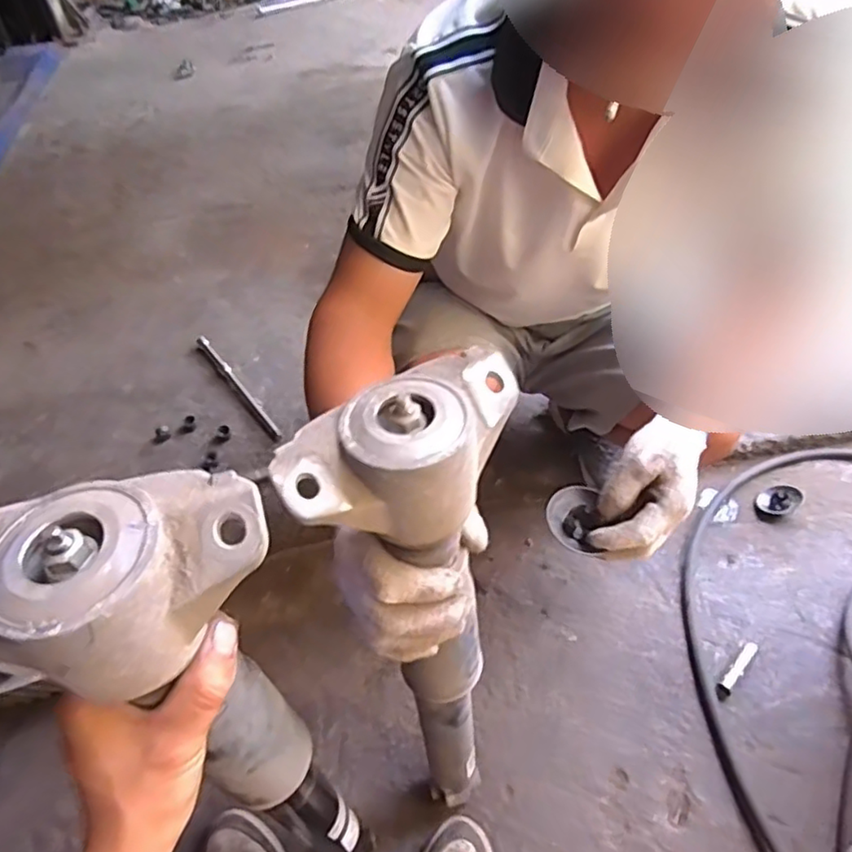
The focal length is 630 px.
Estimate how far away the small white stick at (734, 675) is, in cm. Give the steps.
Endpoints: (754, 642), (718, 698)
Real span ~ 9.0 cm
Span in pixels = sqrt((754 - 718)**2 + (698 - 642)**2) = 67 px
Distance from the camera = focal length * real span / span in pixels = 630 * 9.0 / 67 = 84.6 cm
